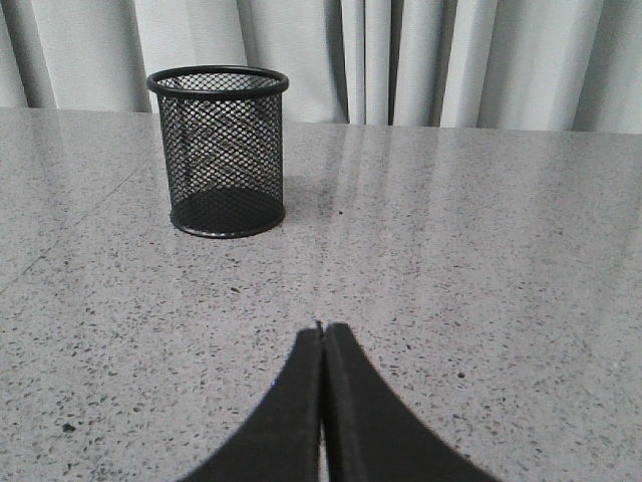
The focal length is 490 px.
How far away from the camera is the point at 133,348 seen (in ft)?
0.751

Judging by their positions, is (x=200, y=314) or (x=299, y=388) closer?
(x=299, y=388)

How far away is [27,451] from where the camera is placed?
179mm

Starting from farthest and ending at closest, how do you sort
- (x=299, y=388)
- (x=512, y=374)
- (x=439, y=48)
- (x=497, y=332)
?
(x=439, y=48) > (x=497, y=332) > (x=512, y=374) > (x=299, y=388)

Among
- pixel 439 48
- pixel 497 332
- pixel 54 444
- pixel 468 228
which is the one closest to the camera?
pixel 54 444

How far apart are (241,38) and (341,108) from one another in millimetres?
147

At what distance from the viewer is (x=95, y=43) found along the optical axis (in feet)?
1.917

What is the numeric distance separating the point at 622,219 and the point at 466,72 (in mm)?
276

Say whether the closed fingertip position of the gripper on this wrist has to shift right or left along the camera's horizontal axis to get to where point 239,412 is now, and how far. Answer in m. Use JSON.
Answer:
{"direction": "left", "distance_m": 0.035}

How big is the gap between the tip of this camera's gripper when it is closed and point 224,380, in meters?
0.111

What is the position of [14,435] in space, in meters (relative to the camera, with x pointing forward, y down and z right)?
(0.185, 0.077, -0.116)

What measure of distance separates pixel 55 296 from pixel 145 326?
6.0 cm

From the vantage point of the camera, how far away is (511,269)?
301mm

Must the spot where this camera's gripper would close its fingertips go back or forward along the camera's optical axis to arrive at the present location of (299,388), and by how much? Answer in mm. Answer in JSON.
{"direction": "back", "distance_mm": 32}

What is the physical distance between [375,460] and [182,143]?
0.881 ft

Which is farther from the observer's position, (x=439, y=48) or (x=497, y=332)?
(x=439, y=48)

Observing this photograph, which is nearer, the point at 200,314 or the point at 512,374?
the point at 512,374

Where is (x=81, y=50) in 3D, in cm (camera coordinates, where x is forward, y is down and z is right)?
(58.6, -21.2, -28.7)

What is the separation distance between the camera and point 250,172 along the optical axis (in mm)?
316

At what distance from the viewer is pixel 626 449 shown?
0.187m

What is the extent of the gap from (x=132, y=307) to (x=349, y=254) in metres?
0.131

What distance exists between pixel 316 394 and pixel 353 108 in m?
0.546

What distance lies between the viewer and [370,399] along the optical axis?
8.1 cm

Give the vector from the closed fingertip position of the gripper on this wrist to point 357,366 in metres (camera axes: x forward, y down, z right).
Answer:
(-0.026, -0.007, 0.005)

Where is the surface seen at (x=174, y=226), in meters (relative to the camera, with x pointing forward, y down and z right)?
(0.340, -0.003, -0.104)

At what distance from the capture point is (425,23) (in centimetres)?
55.4

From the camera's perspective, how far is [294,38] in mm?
596
